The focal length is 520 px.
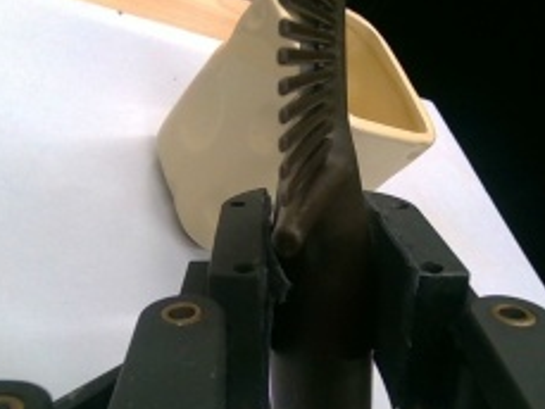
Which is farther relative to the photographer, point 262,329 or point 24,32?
point 24,32

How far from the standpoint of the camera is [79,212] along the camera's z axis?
23.3 centimetres

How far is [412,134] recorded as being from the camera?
0.229 metres

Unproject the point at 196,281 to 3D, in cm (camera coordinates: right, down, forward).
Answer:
(-1.3, 1.3, 8.7)

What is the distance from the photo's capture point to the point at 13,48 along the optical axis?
0.264 m

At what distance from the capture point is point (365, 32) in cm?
27.0

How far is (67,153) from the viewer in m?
0.248

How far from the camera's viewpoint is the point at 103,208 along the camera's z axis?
24.3cm

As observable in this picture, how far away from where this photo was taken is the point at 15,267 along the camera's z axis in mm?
200

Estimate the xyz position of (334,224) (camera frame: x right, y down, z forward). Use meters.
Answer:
(0.010, 0.003, 0.086)

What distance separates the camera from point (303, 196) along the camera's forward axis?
0.281ft

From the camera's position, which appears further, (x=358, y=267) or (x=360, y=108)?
(x=360, y=108)

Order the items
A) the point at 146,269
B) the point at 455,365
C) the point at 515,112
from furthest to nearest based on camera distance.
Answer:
the point at 515,112, the point at 146,269, the point at 455,365

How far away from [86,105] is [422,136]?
6.74 inches

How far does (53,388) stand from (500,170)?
3.899ft

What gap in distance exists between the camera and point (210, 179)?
9.43 inches

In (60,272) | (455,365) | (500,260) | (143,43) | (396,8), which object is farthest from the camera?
(396,8)

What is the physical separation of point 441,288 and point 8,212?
0.192 metres

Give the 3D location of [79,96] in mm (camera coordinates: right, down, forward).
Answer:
(-103, -57, 274)

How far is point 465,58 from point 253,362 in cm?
133.7

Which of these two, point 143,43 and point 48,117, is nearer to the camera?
point 48,117

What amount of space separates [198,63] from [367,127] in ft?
0.621

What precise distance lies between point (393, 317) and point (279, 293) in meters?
0.019
